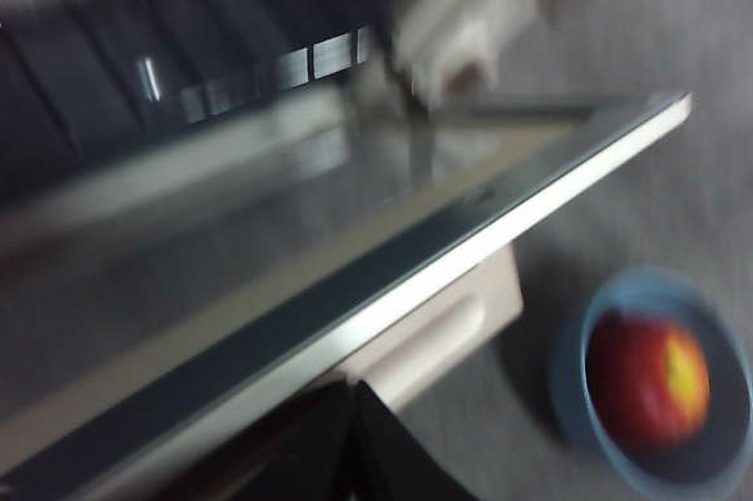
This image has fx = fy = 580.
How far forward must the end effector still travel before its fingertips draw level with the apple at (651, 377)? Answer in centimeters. 15.6 cm
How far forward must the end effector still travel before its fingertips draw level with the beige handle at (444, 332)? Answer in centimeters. 2.8 cm
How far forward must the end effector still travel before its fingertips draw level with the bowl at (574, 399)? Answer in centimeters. 16.4 cm
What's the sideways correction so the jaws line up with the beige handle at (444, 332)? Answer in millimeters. right: 23 mm
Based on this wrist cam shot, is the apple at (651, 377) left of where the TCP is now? no
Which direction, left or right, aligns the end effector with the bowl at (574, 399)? right
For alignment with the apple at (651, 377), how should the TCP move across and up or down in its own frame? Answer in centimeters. right: 15.3 cm, then down: 9.3 cm
